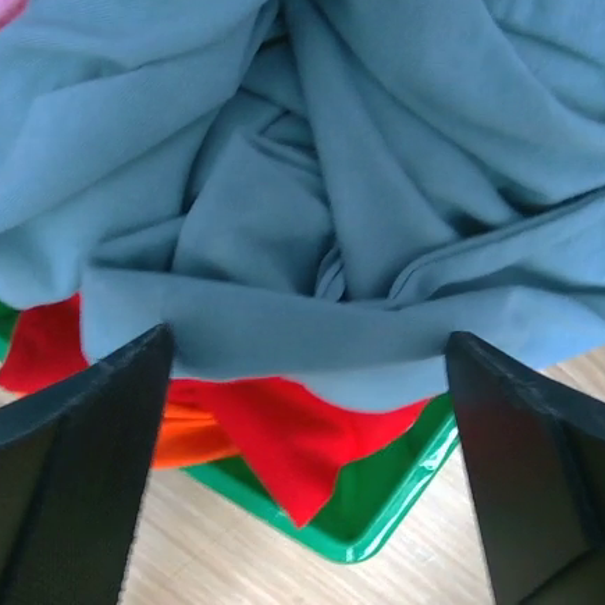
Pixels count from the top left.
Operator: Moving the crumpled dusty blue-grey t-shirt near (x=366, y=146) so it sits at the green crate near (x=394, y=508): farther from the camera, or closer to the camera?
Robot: farther
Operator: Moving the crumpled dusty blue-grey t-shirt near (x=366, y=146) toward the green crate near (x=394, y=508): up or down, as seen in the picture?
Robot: down
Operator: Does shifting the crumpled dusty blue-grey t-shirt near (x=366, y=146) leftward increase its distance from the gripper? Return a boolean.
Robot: false
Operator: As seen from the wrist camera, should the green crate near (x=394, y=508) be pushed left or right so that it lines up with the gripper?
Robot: left
